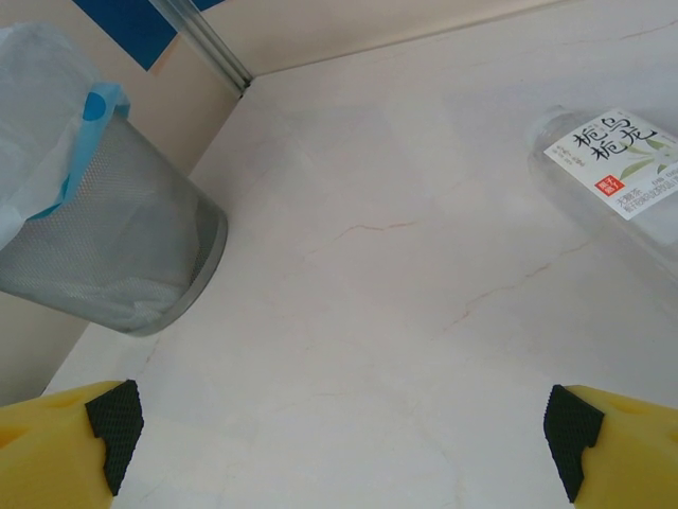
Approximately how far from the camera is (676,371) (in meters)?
0.23

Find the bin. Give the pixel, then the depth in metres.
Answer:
(118, 266), 0.437 metres

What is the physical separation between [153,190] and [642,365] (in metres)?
0.46

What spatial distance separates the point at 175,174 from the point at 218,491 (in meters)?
0.36

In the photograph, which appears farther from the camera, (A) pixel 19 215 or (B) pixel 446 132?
(B) pixel 446 132

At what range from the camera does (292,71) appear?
0.71m

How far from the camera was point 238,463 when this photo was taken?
0.35 meters

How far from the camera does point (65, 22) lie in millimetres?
623

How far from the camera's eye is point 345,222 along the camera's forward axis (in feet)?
1.42

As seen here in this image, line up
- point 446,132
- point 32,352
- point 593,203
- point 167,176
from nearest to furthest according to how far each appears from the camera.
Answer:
1. point 593,203
2. point 446,132
3. point 167,176
4. point 32,352

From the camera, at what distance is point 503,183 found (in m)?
0.35

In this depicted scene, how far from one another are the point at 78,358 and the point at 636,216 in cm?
66.6

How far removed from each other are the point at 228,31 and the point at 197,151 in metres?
0.22

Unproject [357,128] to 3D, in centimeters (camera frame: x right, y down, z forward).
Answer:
(2.5, -15.5, 51.3)

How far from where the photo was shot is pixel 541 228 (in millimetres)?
312

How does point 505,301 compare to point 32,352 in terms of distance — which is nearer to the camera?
point 505,301

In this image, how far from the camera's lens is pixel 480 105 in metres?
0.42

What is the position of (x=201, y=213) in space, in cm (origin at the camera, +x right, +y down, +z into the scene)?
(-17.3, -5.2, 53.2)
